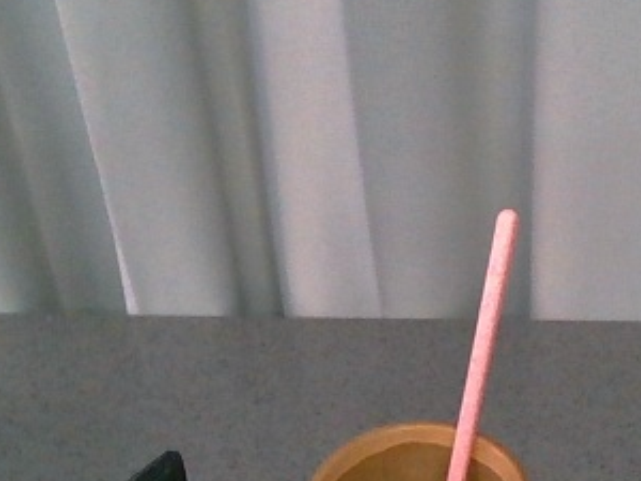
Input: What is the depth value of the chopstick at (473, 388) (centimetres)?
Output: Close to 31.6 centimetres.
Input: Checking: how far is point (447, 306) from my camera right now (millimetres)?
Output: The camera is 656 millimetres from point (447, 306).
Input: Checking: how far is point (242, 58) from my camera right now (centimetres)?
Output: It's roughly 62.5 centimetres from the lens.
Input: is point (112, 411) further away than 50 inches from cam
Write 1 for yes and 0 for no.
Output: 0
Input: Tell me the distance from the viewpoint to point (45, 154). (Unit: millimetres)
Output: That's 713 millimetres.
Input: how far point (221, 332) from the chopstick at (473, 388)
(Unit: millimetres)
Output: Looks like 368 millimetres.
